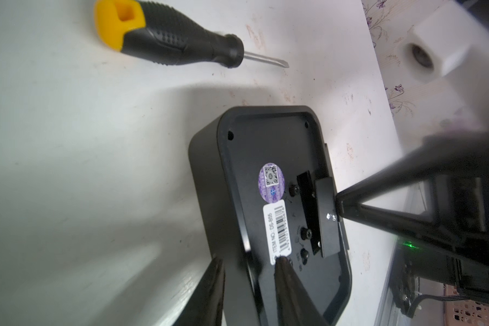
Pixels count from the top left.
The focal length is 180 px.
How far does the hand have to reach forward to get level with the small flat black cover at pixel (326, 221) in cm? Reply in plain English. The approach-axis offset between the TCP and the small flat black cover at pixel (326, 221) is 3.9 cm.
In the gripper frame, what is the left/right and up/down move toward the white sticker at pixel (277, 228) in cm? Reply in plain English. To face the white sticker at pixel (277, 228) head-on, the hand should translate 1.5 cm to the right and 0.4 cm up.
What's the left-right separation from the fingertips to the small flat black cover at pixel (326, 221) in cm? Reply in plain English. Taken left-right from the claw, the small flat black cover at pixel (326, 221) is located 5.5 cm to the right.
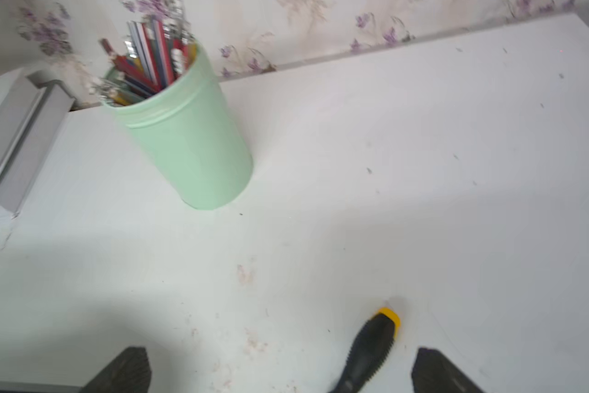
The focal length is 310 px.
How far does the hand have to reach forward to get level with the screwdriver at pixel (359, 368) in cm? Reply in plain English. The approach-axis offset between the TCP and the screwdriver at pixel (359, 368) is 9.2 cm.
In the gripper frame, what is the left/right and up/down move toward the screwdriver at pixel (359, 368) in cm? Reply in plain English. To face the screwdriver at pixel (359, 368) head-on, the hand should translate 6.3 cm to the right and 13.2 cm down.
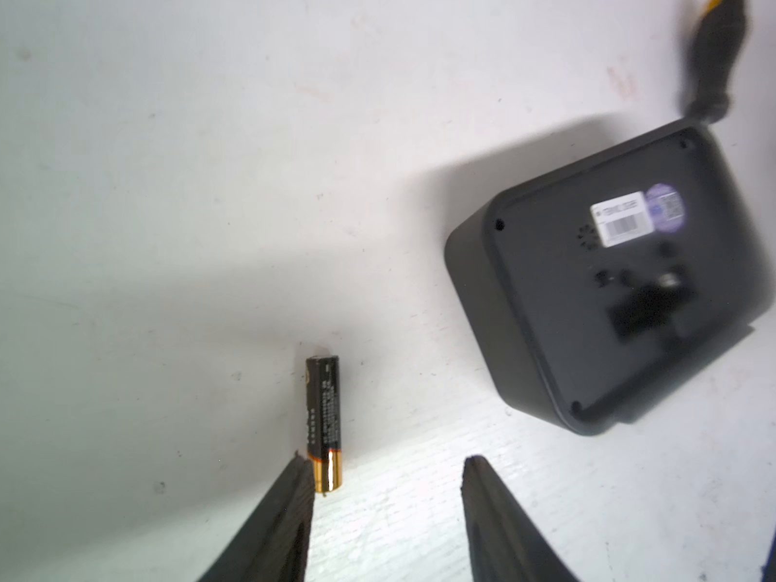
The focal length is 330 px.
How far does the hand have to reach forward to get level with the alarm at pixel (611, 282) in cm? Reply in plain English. The approach-axis offset between the TCP and the alarm at pixel (611, 282) is 6.8 cm.
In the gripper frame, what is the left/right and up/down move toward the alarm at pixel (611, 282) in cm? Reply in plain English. To face the alarm at pixel (611, 282) head-on, the hand should translate 9.8 cm to the right and 2.4 cm up.
